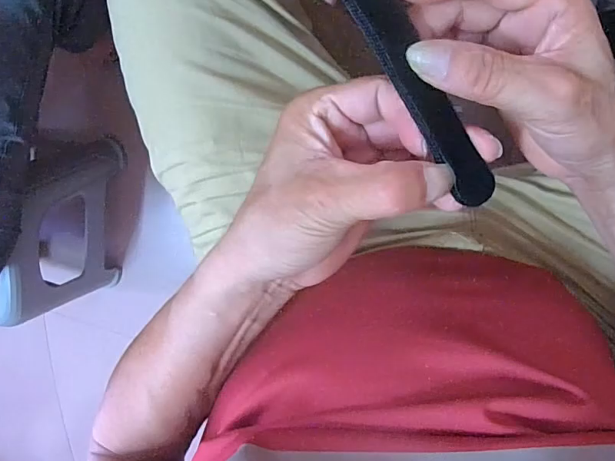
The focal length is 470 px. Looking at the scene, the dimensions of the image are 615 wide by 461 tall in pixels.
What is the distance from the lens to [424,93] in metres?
0.190

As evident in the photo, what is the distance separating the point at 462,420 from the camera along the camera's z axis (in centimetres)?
20.7

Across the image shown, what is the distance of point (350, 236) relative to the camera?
0.840 ft

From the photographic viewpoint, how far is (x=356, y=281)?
0.301 metres

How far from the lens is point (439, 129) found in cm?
19.4

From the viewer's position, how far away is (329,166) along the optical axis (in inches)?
8.11

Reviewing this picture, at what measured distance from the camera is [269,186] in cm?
22.5

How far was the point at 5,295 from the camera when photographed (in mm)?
637

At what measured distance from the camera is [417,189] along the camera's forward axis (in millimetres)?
190
